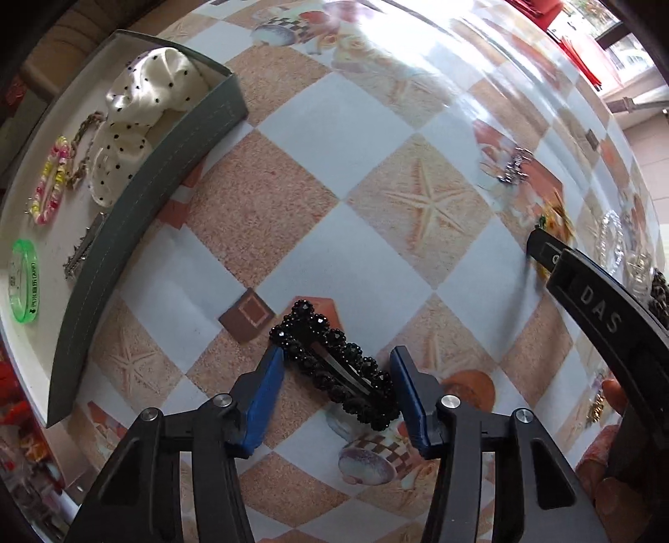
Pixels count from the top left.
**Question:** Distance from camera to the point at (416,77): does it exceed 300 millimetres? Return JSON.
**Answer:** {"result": false}

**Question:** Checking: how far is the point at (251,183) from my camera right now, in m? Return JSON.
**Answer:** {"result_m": 0.121}

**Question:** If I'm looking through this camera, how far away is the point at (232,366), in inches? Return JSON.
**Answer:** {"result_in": 4.9}

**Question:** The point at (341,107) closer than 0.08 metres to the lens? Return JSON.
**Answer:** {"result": false}

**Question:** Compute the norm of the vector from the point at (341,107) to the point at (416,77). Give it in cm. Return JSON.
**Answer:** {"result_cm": 6.1}

